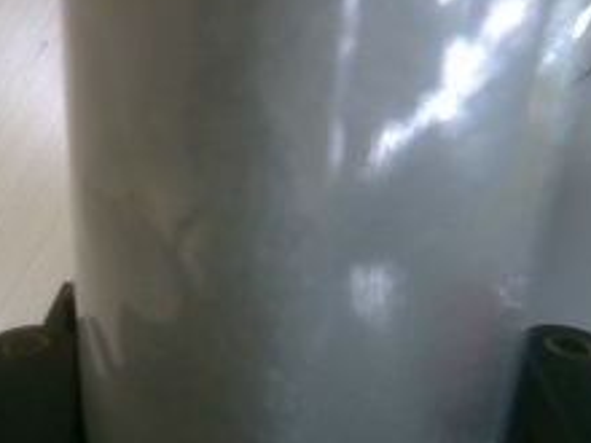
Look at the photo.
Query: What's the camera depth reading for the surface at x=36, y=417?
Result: 6.1 centimetres
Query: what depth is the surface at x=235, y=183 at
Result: 5.9 centimetres
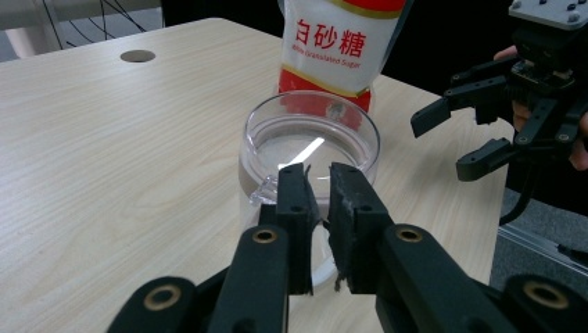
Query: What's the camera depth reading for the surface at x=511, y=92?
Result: 25.6 centimetres
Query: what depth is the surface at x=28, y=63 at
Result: 39.4 centimetres
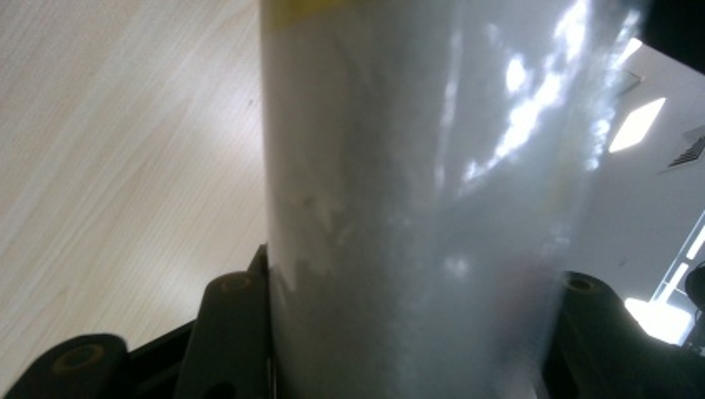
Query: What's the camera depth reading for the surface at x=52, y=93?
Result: 16.6 centimetres
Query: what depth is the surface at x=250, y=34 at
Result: 26.8 centimetres
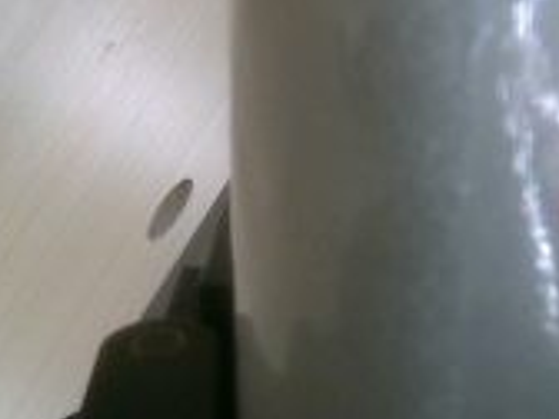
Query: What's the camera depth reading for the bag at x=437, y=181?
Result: 5.9 centimetres
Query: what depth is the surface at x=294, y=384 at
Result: 6.8 centimetres
